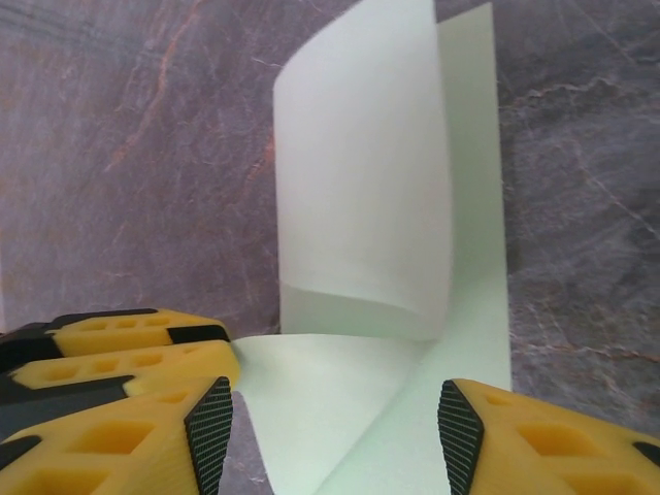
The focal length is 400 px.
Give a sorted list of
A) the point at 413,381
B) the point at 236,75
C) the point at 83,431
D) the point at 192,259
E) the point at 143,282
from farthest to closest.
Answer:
1. the point at 143,282
2. the point at 192,259
3. the point at 236,75
4. the point at 413,381
5. the point at 83,431

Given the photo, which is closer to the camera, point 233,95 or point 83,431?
point 83,431

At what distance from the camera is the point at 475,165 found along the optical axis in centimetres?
12.2

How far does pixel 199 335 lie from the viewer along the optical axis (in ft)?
0.528

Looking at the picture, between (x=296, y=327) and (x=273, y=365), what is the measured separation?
0.75 inches

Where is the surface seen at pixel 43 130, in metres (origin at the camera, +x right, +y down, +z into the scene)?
(-0.284, -0.111, 0.390)

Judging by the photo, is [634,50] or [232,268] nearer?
[634,50]

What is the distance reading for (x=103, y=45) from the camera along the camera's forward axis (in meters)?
0.294

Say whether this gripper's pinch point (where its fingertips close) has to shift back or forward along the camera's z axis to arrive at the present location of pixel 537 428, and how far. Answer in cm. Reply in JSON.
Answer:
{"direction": "back", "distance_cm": 2.3}

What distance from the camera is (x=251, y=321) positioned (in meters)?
0.194

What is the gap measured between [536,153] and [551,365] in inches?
2.33

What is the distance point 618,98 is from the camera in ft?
0.325

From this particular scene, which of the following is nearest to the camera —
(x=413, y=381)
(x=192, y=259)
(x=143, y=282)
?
(x=413, y=381)

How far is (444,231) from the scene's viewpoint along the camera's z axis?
0.424 ft

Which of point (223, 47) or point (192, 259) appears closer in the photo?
point (223, 47)

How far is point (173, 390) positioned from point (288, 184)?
10.9cm

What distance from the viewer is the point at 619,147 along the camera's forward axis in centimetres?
9.9

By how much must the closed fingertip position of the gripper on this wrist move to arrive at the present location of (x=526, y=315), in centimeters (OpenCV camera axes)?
(5.5, -1.5, 2.1)

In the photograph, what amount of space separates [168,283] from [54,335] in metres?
0.096

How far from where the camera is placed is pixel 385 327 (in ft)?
0.476

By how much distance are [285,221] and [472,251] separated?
3.30 inches

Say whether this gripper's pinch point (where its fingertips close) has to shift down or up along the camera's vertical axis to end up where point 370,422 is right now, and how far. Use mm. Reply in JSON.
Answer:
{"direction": "down", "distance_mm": 31}

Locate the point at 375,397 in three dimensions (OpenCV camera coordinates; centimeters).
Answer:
(1.5, 5.6, 14.8)

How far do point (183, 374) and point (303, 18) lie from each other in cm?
14.4

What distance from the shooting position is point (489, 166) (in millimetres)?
120

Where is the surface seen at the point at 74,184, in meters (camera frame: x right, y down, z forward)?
(-0.221, -0.051, 0.341)

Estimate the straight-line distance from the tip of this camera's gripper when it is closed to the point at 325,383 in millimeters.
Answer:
68
